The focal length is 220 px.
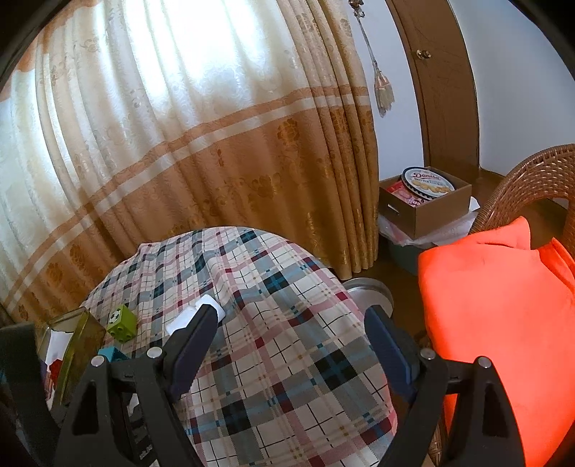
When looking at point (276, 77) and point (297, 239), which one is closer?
point (276, 77)

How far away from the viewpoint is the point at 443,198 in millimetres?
661

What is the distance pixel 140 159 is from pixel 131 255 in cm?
28.4

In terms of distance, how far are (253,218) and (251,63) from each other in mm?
489

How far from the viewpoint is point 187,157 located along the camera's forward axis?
0.492 meters

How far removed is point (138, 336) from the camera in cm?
21.8

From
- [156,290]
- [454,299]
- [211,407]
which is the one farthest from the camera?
[156,290]

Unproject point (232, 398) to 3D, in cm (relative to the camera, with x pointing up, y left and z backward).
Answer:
(-11.5, 4.4, -13.5)

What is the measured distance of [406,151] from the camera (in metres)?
0.909

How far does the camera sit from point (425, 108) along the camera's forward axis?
2.633 ft

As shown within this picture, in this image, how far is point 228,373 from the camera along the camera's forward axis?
0.155 meters

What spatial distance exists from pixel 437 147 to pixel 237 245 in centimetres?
120.1

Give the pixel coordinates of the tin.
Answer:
[77, 345]

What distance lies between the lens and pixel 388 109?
0.755 metres

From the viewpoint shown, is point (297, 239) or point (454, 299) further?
point (297, 239)

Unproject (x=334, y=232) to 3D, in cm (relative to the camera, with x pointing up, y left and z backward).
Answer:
(5.2, -15.7, -77.2)

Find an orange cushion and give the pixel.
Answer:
(496,323)

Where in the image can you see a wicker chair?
(532, 180)

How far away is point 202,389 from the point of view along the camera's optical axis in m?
0.147

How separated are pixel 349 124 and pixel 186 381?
716 millimetres
